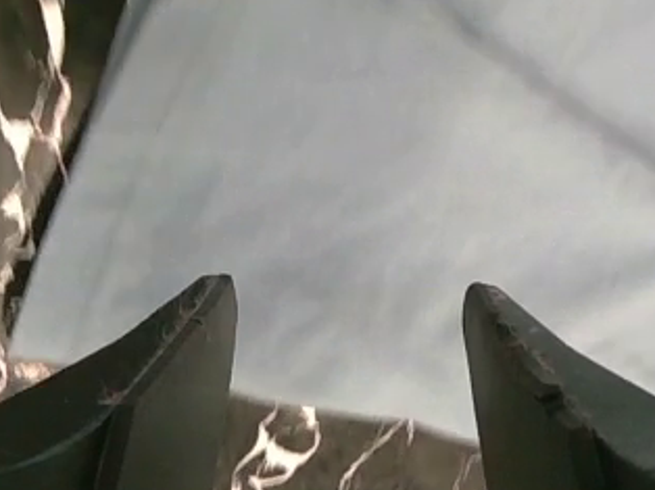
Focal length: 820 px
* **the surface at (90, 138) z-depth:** 22.9 centimetres.
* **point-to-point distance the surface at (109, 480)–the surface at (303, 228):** 18.9 centimetres.
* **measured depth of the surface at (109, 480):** 8.0 centimetres.
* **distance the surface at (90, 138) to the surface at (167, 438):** 14.6 centimetres.
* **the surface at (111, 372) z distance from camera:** 9.8 centimetres.
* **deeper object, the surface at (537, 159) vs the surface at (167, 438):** The surface at (537, 159).
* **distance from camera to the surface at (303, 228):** 26.6 centimetres.
